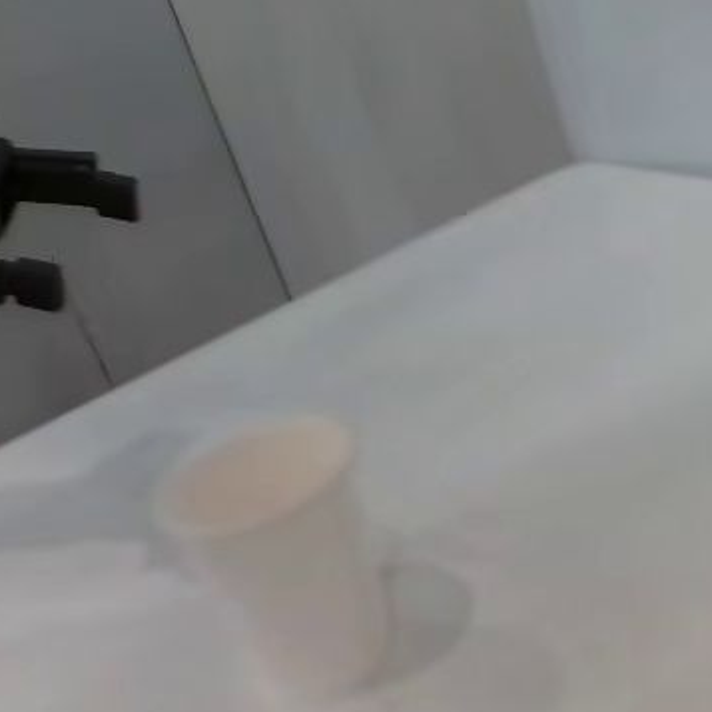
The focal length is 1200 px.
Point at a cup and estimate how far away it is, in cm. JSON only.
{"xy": [254, 529], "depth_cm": 39.8}
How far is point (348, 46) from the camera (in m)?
1.339
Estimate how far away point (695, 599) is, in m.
0.414
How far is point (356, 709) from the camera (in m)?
0.424
